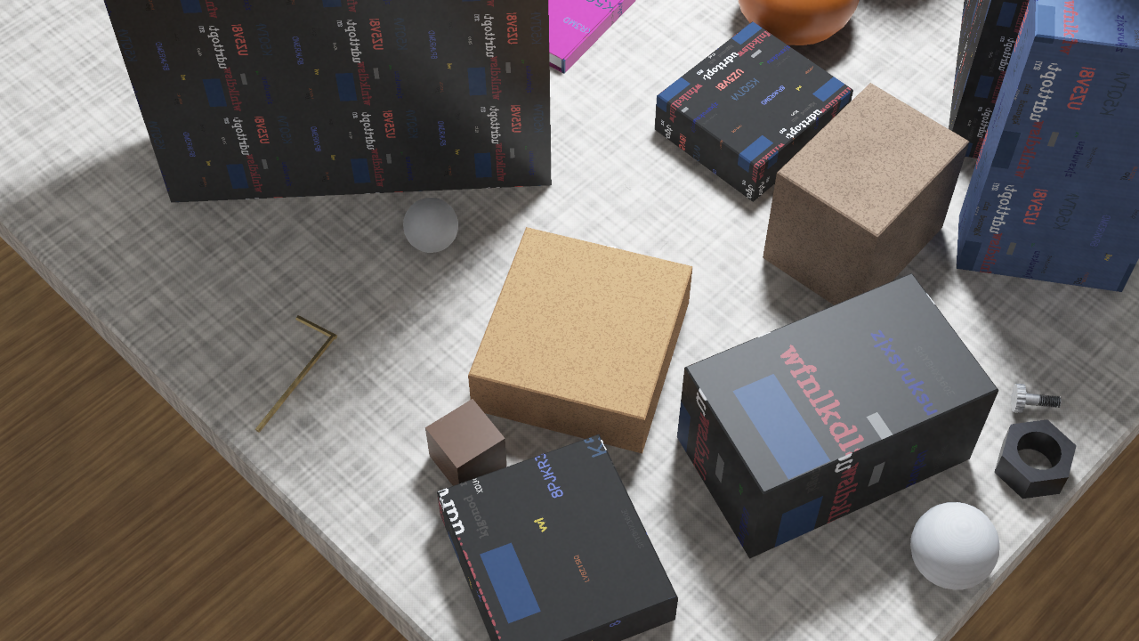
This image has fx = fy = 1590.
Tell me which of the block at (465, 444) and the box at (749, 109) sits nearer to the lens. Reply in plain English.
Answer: Of the block at (465, 444) and the box at (749, 109), the lower depth value goes to the block.
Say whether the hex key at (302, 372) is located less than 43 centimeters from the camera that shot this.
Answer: no
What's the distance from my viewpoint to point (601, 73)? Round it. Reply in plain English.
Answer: As far as I can tell, point (601, 73) is 92 centimeters from the camera.
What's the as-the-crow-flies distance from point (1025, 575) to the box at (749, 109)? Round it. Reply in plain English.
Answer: The vector from point (1025, 575) to the box at (749, 109) has a length of 77 centimeters.
